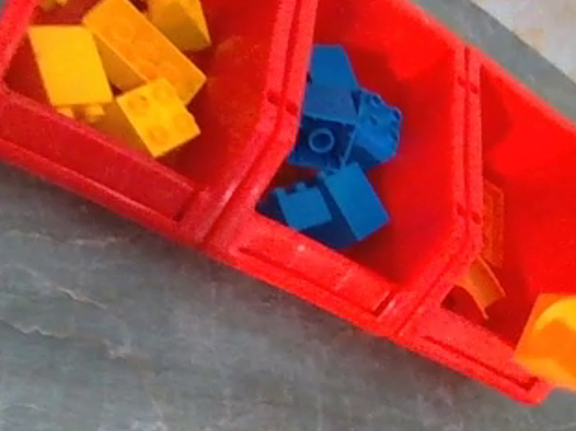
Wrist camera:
1. Checking: how far is the surface at <554, 379> from my camera right now?
[1] 47 centimeters [2] 32 centimeters
[2] 32 centimeters
2. Checking: how far is the surface at <164, 398> from my camera right now?
[1] 49 centimeters [2] 33 centimeters
[2] 33 centimeters
3. Checking: how far is the surface at <471, 363> from my camera right now?
[1] 42 centimeters [2] 71 centimeters
[1] 42 centimeters
4. Checking: how far is the surface at <383, 28> from my camera right now?
[1] 44 centimeters [2] 94 centimeters
[1] 44 centimeters
5. Checking: how far is the surface at <556, 259> from my camera right now?
[1] 31 centimeters [2] 72 centimeters [3] 47 centimeters
[3] 47 centimeters
